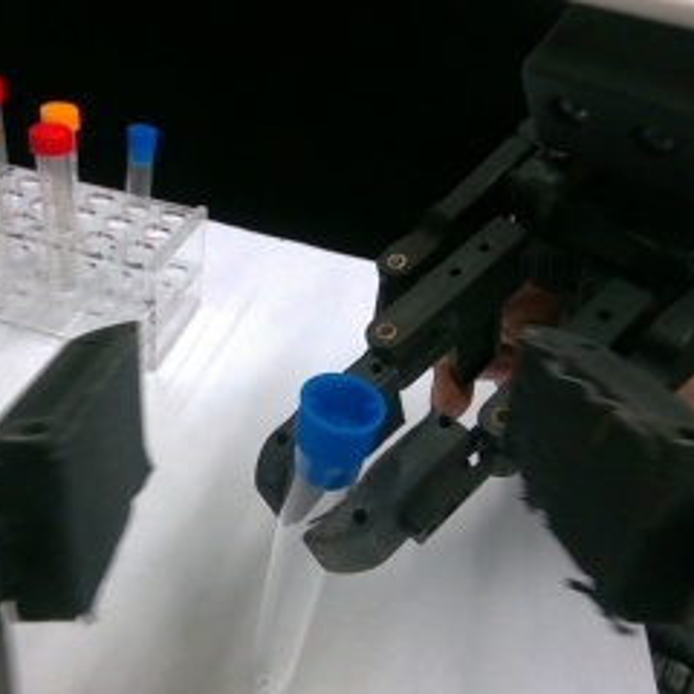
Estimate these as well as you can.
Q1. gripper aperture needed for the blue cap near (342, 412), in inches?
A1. 0.6 in

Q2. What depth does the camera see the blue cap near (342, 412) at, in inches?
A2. 5.1 in

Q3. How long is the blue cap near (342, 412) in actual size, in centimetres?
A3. 2.3 cm

